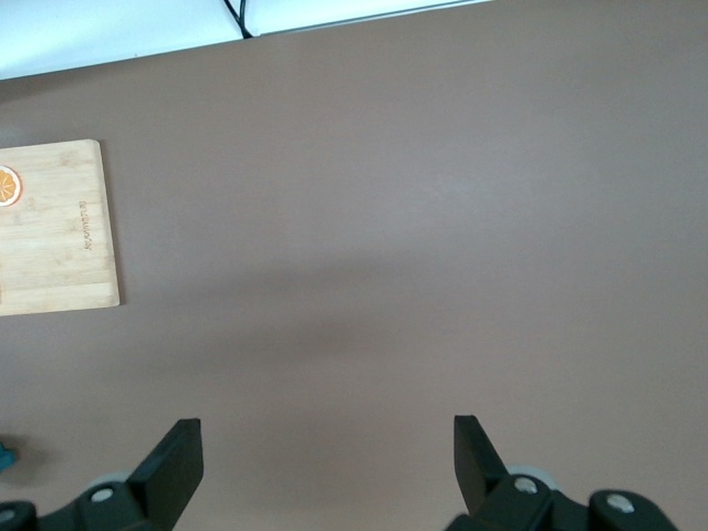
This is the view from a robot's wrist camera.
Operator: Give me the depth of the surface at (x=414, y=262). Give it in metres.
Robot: 0.592 m.
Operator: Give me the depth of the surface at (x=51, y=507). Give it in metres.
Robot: 0.668 m.
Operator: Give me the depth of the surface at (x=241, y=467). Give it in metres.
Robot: 0.638 m.
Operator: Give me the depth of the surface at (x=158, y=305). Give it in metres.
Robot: 0.627 m.
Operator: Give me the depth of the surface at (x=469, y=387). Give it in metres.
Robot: 0.601 m.
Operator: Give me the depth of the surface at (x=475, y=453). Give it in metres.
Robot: 0.121 m.
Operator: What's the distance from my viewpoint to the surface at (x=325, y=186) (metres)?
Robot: 0.593 m.
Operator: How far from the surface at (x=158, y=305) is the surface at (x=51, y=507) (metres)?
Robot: 0.374 m.
